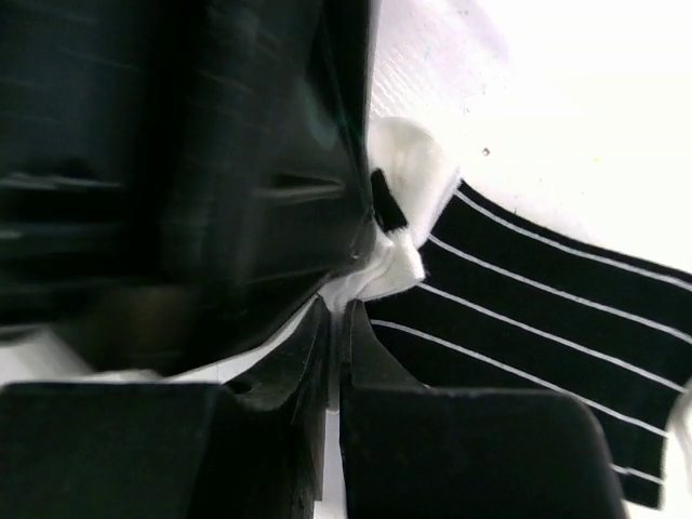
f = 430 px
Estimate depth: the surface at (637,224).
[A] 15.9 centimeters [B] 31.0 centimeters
[A]
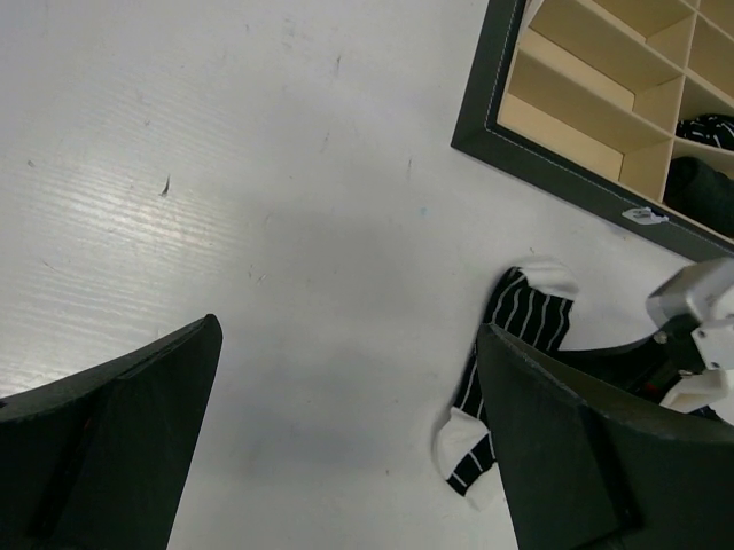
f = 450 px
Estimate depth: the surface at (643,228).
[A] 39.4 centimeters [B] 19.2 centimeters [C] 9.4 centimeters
[A]
